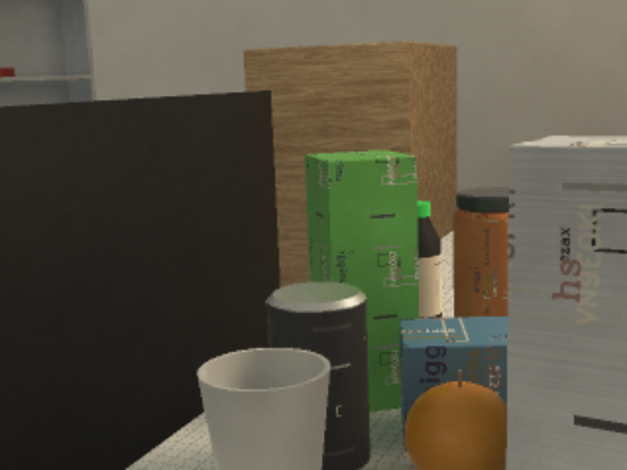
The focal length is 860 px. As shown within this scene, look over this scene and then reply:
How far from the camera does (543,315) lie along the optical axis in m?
0.47

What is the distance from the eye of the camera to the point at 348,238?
2.140 ft

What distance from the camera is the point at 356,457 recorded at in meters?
0.57

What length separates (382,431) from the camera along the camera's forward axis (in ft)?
2.11

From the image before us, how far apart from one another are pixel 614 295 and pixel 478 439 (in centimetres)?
12.8

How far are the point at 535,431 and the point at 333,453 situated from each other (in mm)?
139

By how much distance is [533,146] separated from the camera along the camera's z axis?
1.500ft

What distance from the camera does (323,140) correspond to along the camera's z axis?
1.83 metres

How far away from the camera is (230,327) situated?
148.7 centimetres

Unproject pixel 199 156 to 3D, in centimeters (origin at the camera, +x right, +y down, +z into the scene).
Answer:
(-17.9, -12.3, 137.3)

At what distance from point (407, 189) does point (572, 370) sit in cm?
23.1

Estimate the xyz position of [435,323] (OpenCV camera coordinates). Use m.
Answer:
(0.092, 0.067, 0.646)

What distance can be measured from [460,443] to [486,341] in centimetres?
10.2

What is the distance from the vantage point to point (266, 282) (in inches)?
63.41

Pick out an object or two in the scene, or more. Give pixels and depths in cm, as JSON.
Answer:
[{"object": "box", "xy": [368, 248], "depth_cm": 65.7}, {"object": "cup", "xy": [268, 439], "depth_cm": 46.8}]
